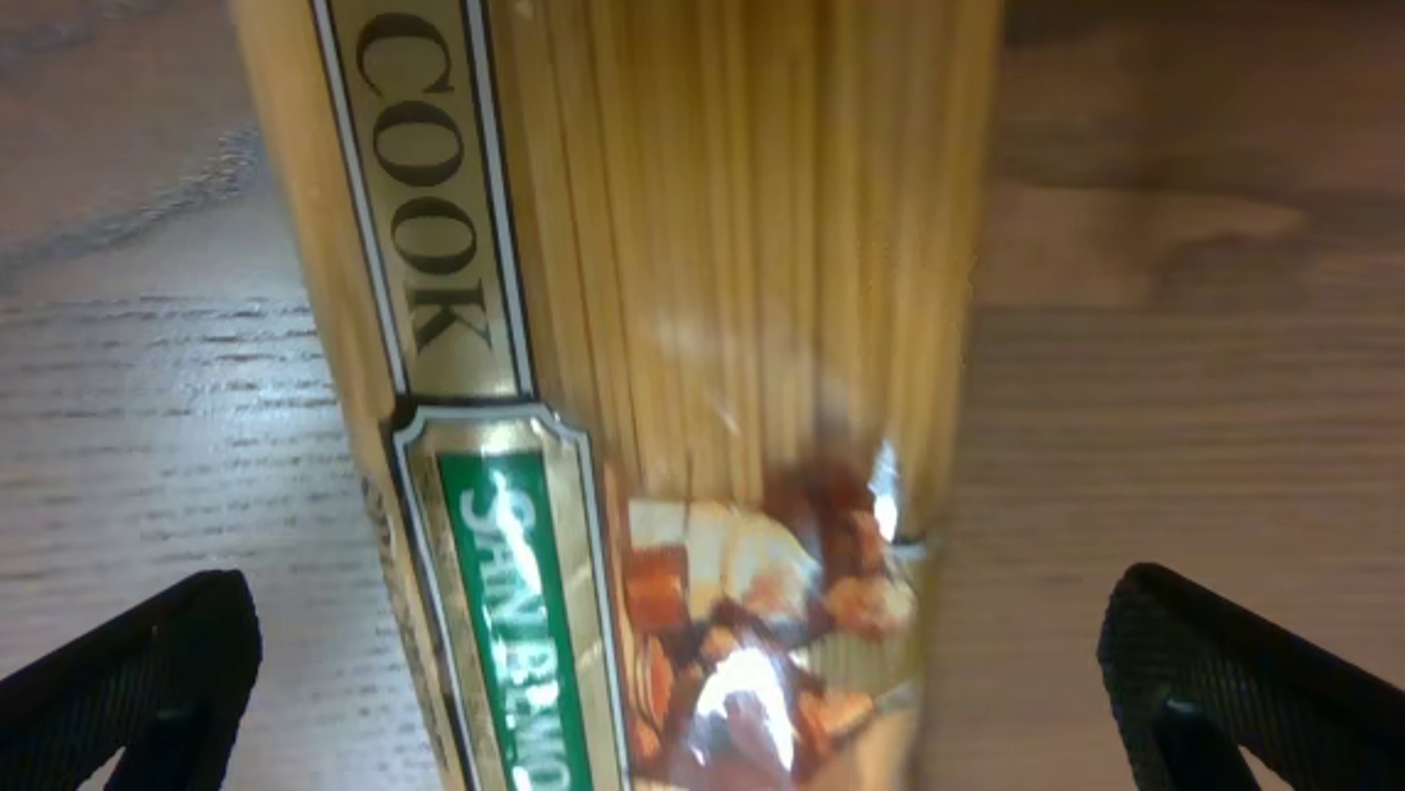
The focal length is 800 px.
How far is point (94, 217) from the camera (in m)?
0.11
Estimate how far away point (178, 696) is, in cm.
8.2
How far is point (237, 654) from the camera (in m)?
0.09
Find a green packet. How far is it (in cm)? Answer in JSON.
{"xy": [627, 111], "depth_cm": 7.8}
